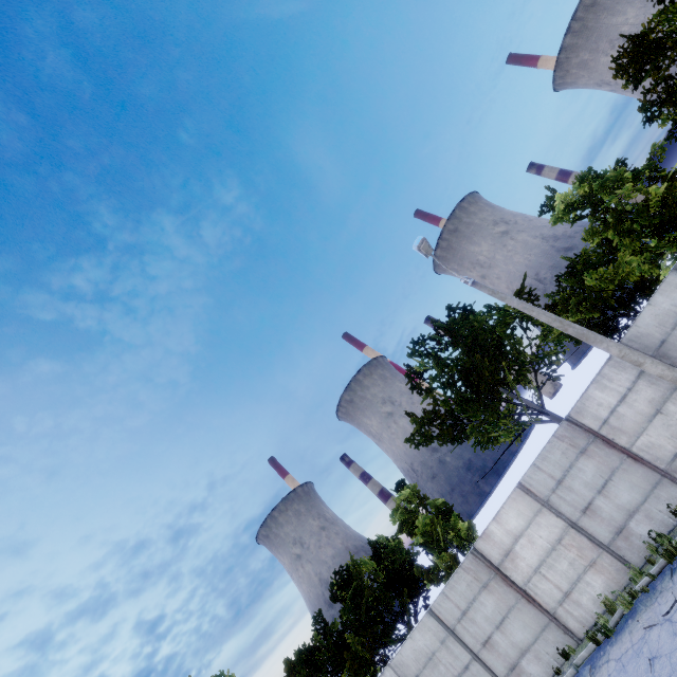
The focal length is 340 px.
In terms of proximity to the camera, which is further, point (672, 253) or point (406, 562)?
point (406, 562)

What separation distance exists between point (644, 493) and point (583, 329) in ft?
17.4

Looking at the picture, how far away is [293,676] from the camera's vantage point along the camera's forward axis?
1816 cm

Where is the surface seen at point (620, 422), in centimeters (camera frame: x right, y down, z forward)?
(903, 269, 1084)

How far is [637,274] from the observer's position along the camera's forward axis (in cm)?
1423

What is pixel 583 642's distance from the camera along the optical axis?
1048 cm

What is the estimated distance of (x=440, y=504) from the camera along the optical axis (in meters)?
18.5

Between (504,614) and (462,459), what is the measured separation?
238 ft

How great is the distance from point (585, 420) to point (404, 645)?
422 inches

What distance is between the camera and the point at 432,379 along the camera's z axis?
43.8 ft

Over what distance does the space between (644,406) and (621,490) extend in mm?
2723

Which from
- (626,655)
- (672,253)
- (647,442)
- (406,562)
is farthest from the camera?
(406,562)

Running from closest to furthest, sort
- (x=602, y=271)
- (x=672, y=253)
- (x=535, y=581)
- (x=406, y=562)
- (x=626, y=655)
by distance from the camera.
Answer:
(x=626, y=655)
(x=535, y=581)
(x=672, y=253)
(x=602, y=271)
(x=406, y=562)

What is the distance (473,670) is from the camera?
38.5 feet

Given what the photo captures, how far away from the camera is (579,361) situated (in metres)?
76.6

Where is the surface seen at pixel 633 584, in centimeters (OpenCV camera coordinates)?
(858, 716, 986)

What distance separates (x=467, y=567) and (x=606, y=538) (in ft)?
14.9

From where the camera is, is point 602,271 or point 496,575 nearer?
point 496,575

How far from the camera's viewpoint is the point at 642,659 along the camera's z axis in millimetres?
7883

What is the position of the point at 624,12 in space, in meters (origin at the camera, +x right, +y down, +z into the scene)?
(67.20, -76.64, 79.50)

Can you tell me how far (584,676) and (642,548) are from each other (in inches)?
155

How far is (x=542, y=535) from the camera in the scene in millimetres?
11414

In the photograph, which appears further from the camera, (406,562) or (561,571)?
(406,562)
